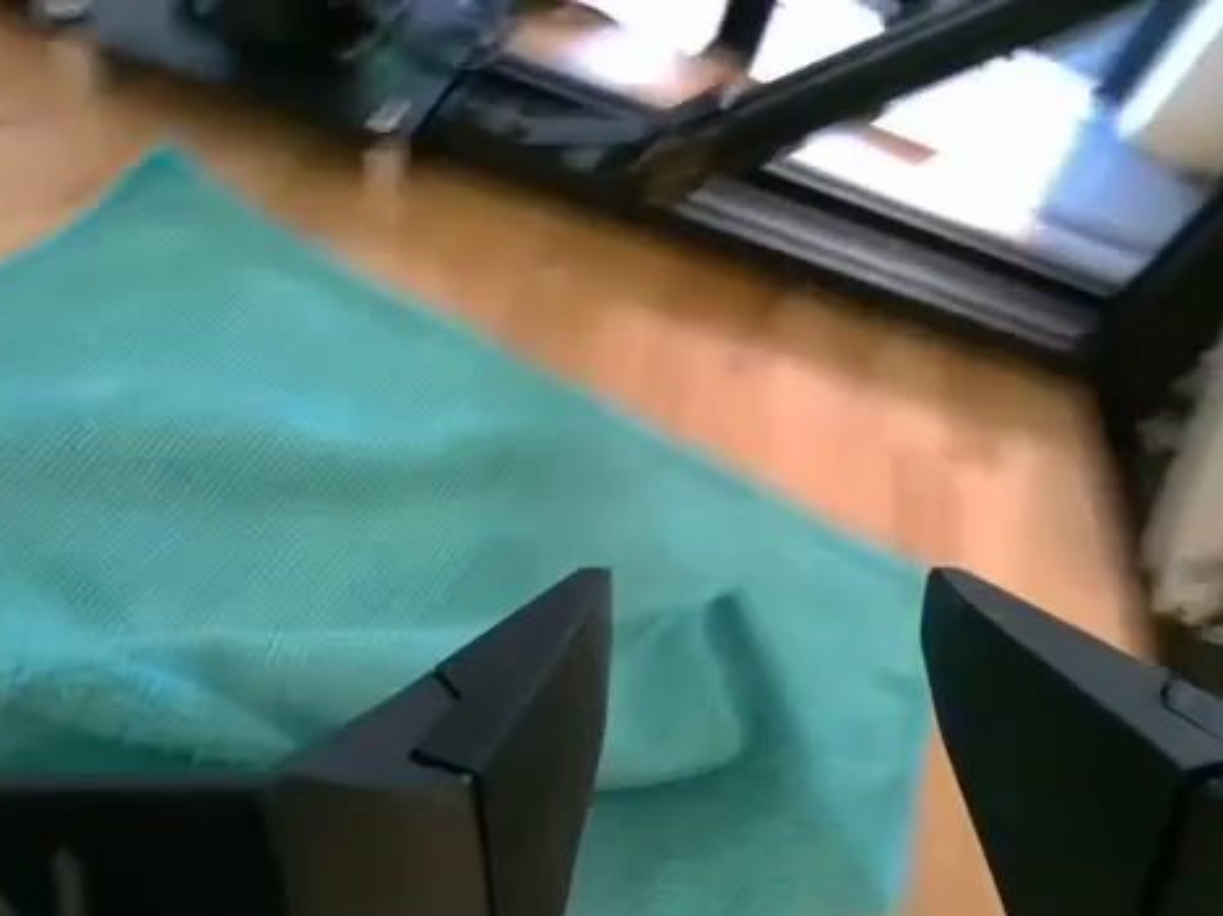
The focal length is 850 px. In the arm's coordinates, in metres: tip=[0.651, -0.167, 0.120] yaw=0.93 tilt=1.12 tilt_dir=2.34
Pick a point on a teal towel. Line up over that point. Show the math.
Teal towel: at (222, 485)
Going straight down, the gripper lands at: (580, 878)
Offset right in the image ≈ -0.104 m
Offset up in the image ≈ 0.084 m
Image right, in the arm's axes = (cos(yaw), sin(yaw)) = (cos(0.93), sin(0.93)) = (0.598, 0.802)
Image up, in the arm's axes = (-sin(yaw), cos(yaw)) = (-0.802, 0.598)
Move = offset right · image right + offset up · image up = -0.104 · (0.598, 0.802) + 0.084 · (-0.802, 0.598) = (-0.130, -0.033) m
Target = tip + move = (0.651, -0.167) + (-0.130, -0.033) = (0.521, -0.200) m
Length of the move = √((-0.130)² + (-0.033)²) = 0.134 m
Lined up to begin with (within 0.02 m)? 0.134 ≥ 0.02, so no
